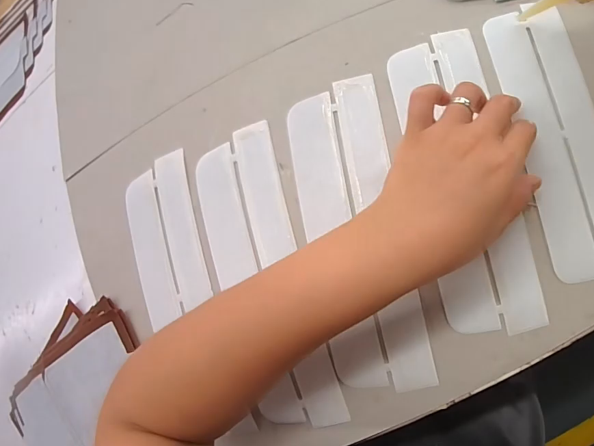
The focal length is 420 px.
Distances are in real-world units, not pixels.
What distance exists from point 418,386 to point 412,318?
5.0 centimetres

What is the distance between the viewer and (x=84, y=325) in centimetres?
35.0

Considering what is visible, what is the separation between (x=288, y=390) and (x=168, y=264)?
0.135 meters

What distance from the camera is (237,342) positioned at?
20.9 cm

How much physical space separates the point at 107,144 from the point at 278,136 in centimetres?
17.6

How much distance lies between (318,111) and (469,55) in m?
0.121

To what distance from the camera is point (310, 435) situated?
11.31 inches

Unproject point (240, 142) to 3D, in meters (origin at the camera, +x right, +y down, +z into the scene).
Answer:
(-0.045, -0.060, 0.319)

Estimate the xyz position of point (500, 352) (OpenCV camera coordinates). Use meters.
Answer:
(0.135, 0.091, 0.254)

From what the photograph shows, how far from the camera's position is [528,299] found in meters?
0.251

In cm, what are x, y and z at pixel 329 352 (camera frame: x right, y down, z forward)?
(2.0, 9.1, 28.8)

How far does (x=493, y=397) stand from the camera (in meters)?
0.417

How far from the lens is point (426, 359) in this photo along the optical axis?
0.268 m

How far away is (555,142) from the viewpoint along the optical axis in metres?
0.254

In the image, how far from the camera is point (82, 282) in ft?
1.195

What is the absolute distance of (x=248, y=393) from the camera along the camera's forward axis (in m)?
0.219

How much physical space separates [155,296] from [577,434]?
1.128 meters
